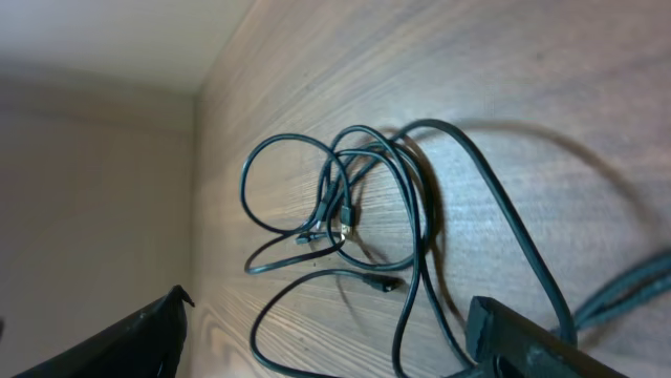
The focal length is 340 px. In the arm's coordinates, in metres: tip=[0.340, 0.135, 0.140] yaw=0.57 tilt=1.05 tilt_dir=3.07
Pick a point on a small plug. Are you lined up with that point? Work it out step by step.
Small plug: at (383, 282)
Spot straight below the gripper: (560, 274)
Error right in the image ≈ -0.131 m
Error up in the image ≈ -0.022 m
Image right, in the arm's axes = (cos(yaw), sin(yaw)) = (cos(0.57), sin(0.57)) = (0.842, 0.540)
Image up, in the arm's axes = (-sin(yaw), cos(yaw)) = (-0.540, 0.842)
Move = error right × image right + error up × image up = -0.131 × (0.842, 0.540) + (-0.022) × (-0.540, 0.842) = (-0.098, -0.089) m
Goal = tip + move = (0.340, 0.135) + (-0.098, -0.089) = (0.242, 0.046) m
Distance to move = √((-0.098)² + (-0.089)²) = 0.132 m
Lined up (within 0.02 m)? 0.132 ≥ 0.02, so no
